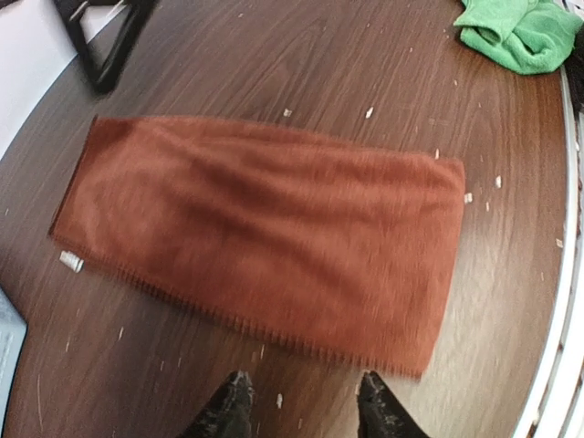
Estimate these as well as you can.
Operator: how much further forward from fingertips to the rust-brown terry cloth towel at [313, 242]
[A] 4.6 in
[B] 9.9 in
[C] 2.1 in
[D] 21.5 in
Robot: [A]
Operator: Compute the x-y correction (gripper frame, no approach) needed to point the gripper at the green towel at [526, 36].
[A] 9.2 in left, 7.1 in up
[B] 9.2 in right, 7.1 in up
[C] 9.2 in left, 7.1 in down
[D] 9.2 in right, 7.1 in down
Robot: [B]
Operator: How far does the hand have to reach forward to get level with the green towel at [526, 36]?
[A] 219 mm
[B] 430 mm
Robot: [A]
